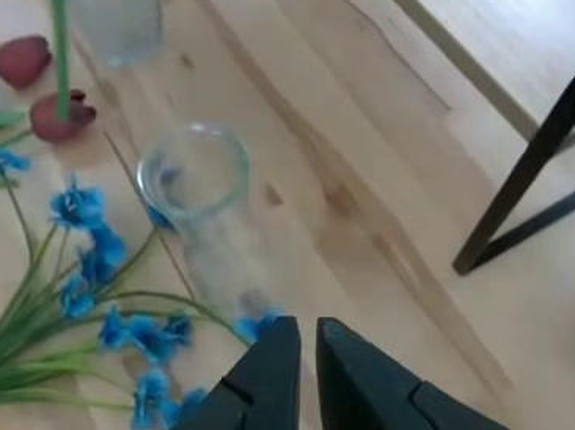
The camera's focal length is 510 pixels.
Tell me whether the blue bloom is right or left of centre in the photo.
Left

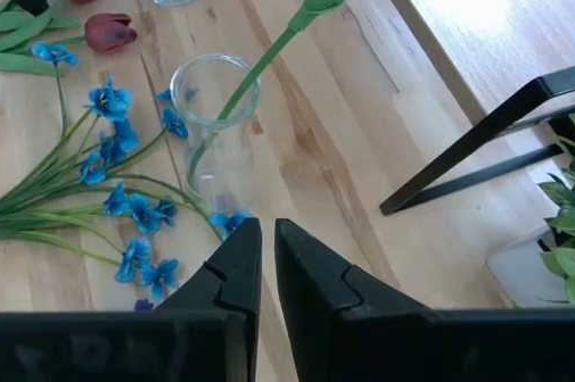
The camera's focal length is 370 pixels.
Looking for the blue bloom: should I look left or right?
Left

